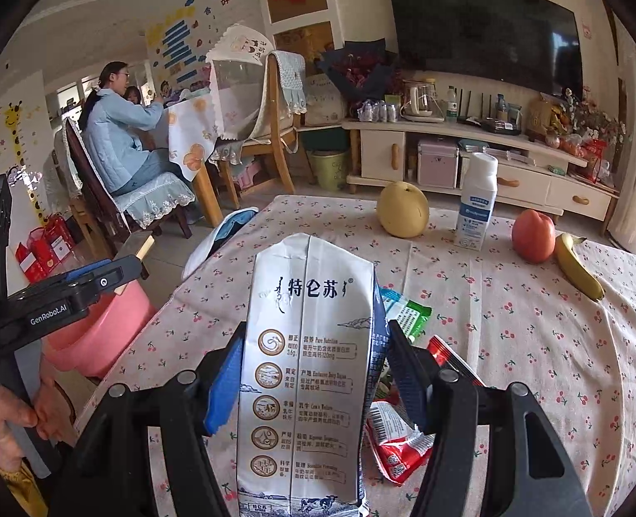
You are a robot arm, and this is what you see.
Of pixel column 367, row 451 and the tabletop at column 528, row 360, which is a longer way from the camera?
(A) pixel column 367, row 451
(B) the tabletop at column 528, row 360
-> (B) the tabletop at column 528, row 360
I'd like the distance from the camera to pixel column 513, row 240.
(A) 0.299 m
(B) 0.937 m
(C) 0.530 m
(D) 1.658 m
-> (A) 0.299 m
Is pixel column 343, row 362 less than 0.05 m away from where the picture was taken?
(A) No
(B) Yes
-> (A) No
